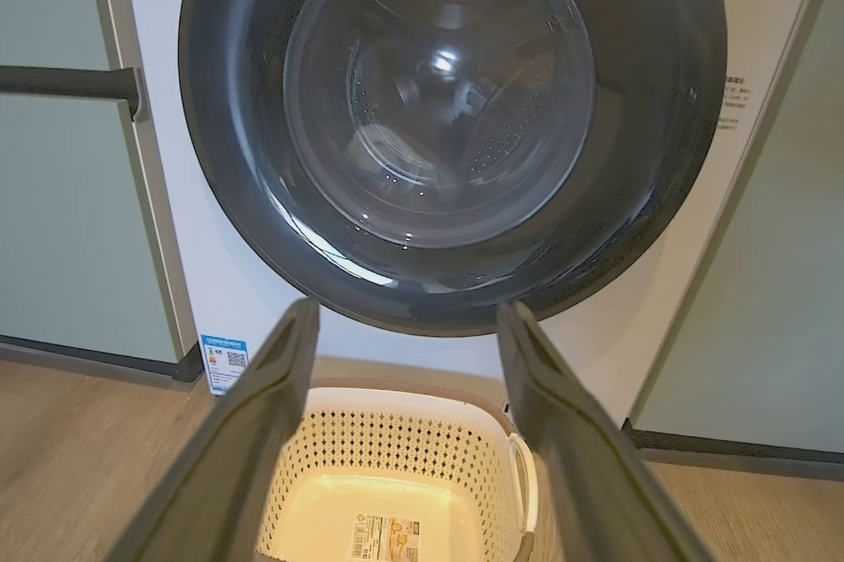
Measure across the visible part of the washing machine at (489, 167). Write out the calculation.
True size: about 59.7 cm
Endpoints: (164, 167), (738, 167)
Size in the image = 738 - 164 = 574 px
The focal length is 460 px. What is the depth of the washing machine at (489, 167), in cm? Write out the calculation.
Depth = focal length * true size / size in the image = 460 * 59.7 / 574 = 47.8 cm
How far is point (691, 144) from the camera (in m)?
0.382
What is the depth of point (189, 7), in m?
0.403
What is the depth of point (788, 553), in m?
0.564
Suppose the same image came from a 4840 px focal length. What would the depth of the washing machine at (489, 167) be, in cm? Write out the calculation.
Depth = focal length * true size / size in the image = 4840 * 59.7 / 574 = 503.4 cm
